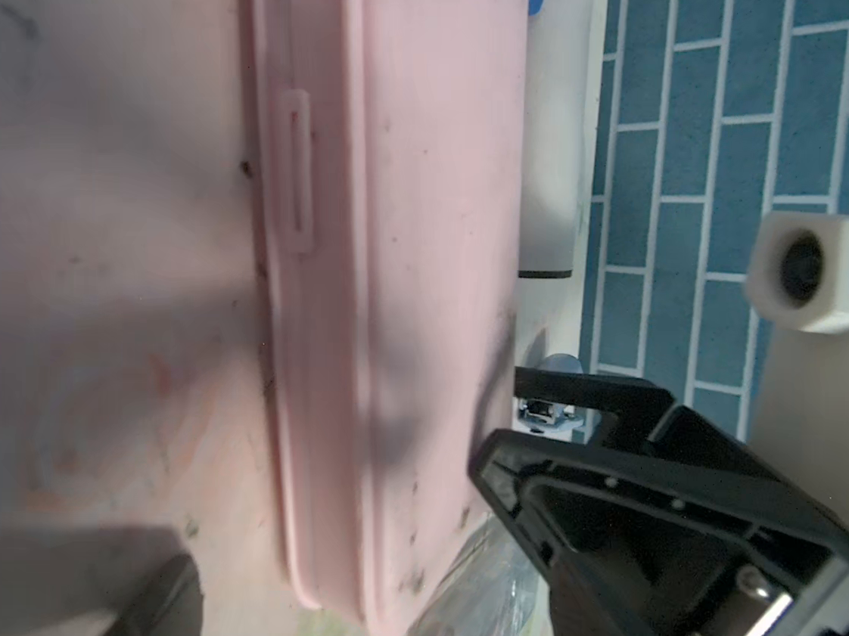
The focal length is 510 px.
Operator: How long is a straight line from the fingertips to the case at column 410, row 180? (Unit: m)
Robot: 0.070
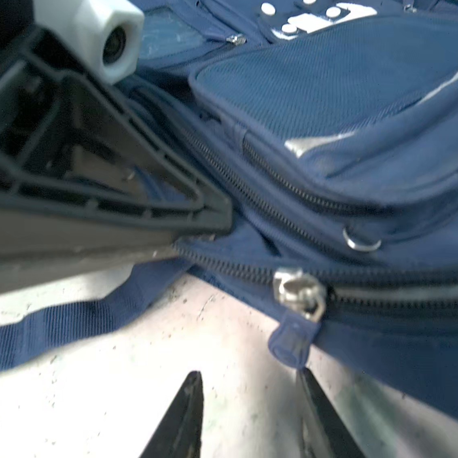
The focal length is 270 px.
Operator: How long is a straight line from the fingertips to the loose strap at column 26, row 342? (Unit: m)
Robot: 0.127
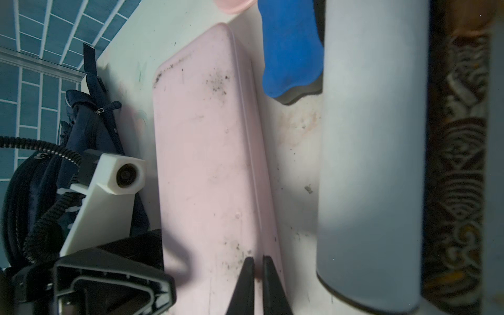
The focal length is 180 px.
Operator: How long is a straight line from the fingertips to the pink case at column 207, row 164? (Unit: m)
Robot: 0.064
